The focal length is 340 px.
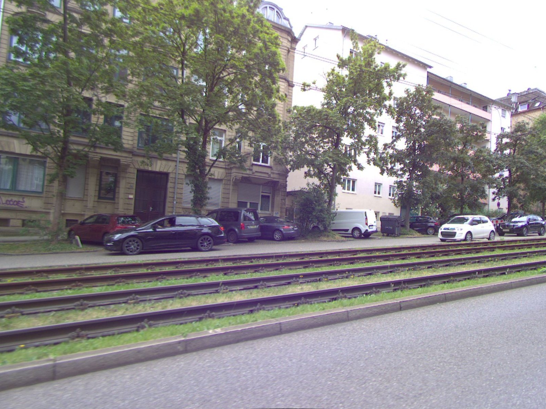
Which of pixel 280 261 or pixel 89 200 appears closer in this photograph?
pixel 280 261

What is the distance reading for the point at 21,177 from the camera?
750 inches

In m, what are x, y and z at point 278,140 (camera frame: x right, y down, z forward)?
(0.39, -3.76, 20.59)

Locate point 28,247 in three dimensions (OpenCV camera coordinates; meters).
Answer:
(-9.53, 1.62, 13.64)

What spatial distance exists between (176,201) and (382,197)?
61.2ft

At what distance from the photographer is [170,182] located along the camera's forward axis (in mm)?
22165

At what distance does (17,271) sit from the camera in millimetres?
7366

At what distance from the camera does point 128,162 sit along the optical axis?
2092 cm

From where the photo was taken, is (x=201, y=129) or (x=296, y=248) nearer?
(x=296, y=248)

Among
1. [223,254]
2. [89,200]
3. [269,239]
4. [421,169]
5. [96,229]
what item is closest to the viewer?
[223,254]

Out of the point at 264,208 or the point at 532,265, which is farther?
the point at 264,208

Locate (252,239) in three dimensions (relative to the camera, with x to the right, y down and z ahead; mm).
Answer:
(-1115, 1836, 18621)

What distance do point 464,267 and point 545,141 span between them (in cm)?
3514

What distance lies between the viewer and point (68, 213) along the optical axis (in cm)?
1962

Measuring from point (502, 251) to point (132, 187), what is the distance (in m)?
19.5

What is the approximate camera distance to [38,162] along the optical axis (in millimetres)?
19500

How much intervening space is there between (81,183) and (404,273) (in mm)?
19005

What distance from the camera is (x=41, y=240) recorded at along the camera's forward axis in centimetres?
1648

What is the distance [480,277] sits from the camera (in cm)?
668

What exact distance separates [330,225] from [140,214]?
12374mm

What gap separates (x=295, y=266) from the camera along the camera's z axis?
8.44m

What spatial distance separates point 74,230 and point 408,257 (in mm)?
14751

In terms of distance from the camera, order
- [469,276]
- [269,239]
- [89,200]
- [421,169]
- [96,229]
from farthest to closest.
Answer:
[421,169], [89,200], [269,239], [96,229], [469,276]
